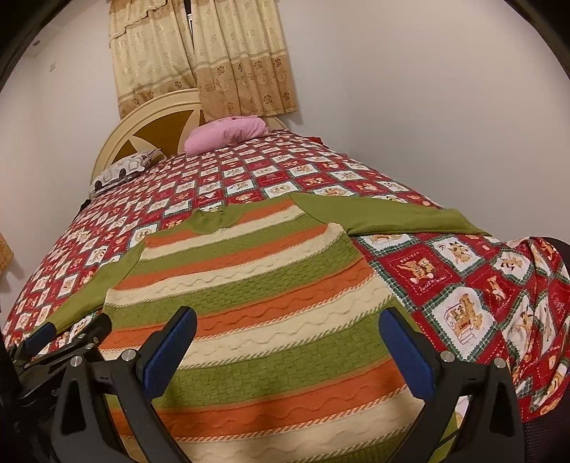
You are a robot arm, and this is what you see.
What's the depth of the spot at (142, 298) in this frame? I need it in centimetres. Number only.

28.3

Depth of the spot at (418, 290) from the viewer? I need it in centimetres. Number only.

22.1

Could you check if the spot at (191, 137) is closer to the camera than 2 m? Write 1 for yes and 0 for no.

1

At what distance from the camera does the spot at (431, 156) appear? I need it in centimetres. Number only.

107.7

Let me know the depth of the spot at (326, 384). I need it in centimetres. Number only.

16.3

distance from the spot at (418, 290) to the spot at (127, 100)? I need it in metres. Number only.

2.155

